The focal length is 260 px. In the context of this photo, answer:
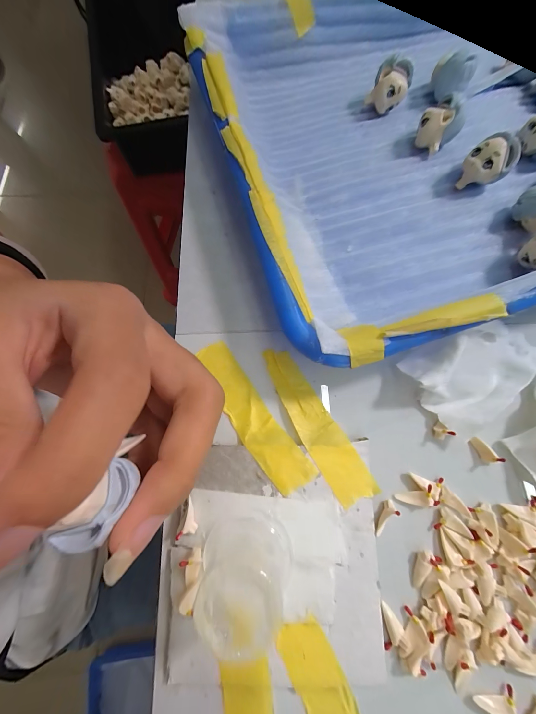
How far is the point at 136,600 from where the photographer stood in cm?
25.5

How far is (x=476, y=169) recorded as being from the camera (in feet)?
0.49

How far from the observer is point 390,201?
164 mm

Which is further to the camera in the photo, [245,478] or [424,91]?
[424,91]

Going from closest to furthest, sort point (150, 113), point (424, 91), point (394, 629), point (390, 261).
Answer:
1. point (394, 629)
2. point (390, 261)
3. point (424, 91)
4. point (150, 113)

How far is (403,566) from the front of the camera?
11.7 cm

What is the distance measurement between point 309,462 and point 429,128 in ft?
0.68

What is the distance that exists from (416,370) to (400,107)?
18.6cm

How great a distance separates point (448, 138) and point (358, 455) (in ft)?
0.66

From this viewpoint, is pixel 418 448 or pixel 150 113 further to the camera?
pixel 150 113

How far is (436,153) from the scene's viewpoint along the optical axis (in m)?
0.17

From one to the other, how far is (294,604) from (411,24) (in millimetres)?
379

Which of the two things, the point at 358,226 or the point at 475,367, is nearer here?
the point at 475,367

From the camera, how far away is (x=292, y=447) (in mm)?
126

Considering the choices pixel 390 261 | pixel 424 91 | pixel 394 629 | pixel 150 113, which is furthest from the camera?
pixel 150 113

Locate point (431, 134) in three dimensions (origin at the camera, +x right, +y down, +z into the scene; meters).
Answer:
(0.099, -0.136, 0.158)

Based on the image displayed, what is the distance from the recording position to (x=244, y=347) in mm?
145

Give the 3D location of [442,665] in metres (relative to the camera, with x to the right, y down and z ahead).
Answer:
(0.072, 0.128, 0.108)

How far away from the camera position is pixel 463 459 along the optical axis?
12.8 centimetres

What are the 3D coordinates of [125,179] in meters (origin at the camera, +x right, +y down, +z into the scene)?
(-0.287, -0.358, 0.524)

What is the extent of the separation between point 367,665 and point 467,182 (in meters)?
0.25

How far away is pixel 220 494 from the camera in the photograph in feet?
0.40

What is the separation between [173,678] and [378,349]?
0.16m
